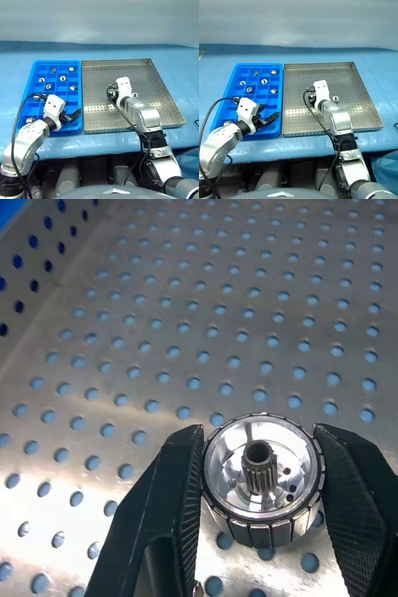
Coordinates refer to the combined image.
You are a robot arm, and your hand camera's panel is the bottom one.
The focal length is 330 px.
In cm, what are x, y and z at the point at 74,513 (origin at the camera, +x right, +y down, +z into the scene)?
(-5.1, 4.7, 13.6)

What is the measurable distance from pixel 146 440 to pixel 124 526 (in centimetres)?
8.7

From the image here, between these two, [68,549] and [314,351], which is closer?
[68,549]

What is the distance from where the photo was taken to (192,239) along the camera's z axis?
0.690 feet

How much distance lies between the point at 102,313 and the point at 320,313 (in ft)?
0.394

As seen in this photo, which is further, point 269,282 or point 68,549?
point 269,282

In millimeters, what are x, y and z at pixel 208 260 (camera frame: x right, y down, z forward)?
(6, -84, 199)

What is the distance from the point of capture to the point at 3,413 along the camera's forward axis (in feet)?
0.539

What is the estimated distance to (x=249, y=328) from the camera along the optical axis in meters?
0.171

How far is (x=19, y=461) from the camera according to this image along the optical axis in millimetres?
151

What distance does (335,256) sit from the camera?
0.188m

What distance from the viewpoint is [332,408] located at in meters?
0.144

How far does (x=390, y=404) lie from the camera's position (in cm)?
14.0

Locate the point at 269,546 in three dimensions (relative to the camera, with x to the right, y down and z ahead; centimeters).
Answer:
(2.3, 4.7, 10.2)

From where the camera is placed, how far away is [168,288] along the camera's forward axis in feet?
0.630

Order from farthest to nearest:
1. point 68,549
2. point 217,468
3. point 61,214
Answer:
point 61,214, point 68,549, point 217,468

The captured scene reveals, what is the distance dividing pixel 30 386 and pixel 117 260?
97mm

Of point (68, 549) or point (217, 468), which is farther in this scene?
point (68, 549)

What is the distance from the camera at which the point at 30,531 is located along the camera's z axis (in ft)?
0.444

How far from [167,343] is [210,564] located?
10.6 centimetres

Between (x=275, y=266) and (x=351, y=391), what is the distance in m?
0.090

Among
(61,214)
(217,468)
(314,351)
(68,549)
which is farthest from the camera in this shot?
(61,214)

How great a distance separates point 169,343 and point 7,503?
0.336 feet
